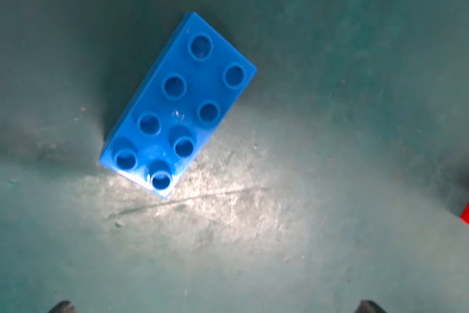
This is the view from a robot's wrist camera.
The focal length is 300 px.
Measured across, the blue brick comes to 0.031 m.
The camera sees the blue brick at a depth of 0.109 m.
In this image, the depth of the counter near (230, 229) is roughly 0.161 m.
